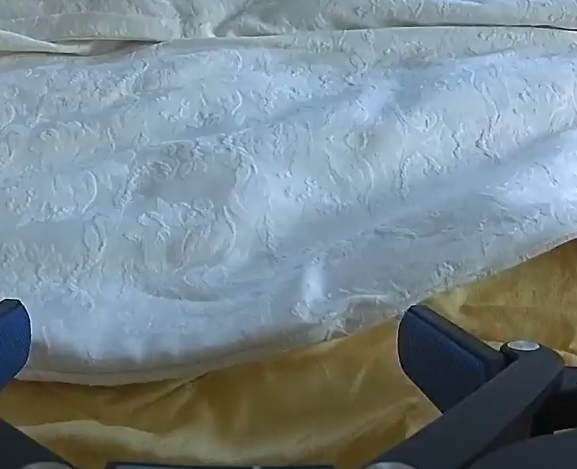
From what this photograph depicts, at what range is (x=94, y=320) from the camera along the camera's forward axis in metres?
0.188

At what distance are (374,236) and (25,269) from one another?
129 mm

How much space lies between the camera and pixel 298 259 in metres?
0.212

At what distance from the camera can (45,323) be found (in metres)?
0.181

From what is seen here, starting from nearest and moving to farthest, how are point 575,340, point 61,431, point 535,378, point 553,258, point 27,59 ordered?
point 535,378 < point 61,431 < point 575,340 < point 553,258 < point 27,59

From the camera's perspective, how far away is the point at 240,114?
10.45 inches

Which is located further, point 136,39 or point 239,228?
point 136,39

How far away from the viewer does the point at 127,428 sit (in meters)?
0.166

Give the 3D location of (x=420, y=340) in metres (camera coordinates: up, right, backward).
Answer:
(-0.024, 0.030, -0.130)

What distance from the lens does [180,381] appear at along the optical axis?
0.180 m

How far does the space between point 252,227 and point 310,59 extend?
121mm

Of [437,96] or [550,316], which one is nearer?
[550,316]

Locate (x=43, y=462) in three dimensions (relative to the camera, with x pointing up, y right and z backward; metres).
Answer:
(-0.028, -0.029, -0.063)

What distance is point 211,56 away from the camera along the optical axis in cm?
29.1

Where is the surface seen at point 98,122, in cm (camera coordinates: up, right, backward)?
(5.1, -8.8, -25.8)

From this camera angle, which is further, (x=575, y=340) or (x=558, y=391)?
(x=575, y=340)

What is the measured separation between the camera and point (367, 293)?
0.180 metres

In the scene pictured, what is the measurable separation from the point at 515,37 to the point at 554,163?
4.17 inches

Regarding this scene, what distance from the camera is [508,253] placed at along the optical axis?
0.173 m

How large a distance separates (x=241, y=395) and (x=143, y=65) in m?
0.184

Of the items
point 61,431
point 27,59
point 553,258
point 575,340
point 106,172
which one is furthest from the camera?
point 27,59

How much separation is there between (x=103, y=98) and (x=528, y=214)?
0.661 feet

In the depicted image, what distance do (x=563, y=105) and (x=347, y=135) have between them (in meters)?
0.118
